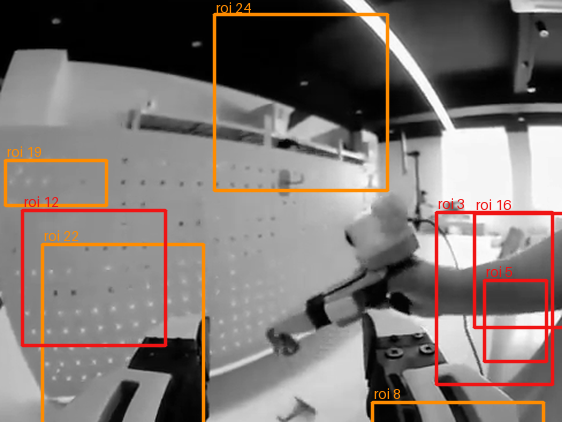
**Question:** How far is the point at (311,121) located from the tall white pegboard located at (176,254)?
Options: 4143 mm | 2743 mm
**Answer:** 4143 mm

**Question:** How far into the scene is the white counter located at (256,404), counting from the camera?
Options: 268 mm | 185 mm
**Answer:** 268 mm

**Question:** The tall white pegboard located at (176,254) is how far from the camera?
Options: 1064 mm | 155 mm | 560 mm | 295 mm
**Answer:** 295 mm

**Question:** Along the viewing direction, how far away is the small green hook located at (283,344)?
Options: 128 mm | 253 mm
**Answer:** 253 mm

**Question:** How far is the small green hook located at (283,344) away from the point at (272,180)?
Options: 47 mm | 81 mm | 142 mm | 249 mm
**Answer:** 249 mm

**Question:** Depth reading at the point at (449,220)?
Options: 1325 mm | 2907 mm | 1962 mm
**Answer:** 2907 mm

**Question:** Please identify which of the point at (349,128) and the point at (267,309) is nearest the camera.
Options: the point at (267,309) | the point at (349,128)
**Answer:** the point at (267,309)

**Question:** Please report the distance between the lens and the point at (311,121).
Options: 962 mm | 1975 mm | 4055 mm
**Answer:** 4055 mm

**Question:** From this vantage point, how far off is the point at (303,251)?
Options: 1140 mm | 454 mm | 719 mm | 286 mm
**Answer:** 454 mm

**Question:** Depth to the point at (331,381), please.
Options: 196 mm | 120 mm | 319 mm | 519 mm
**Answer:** 319 mm

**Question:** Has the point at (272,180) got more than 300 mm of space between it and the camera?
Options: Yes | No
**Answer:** Yes

